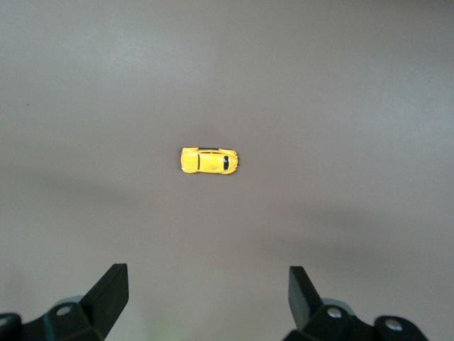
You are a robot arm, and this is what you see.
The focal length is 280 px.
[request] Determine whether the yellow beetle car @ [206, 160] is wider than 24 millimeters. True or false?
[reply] True.
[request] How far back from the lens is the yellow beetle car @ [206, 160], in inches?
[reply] Relative to the camera, the yellow beetle car @ [206, 160] sits at a depth of 19.3 inches.
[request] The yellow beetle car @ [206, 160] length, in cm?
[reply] Based on the photo, the length of the yellow beetle car @ [206, 160] is estimated at 10.4 centimeters.
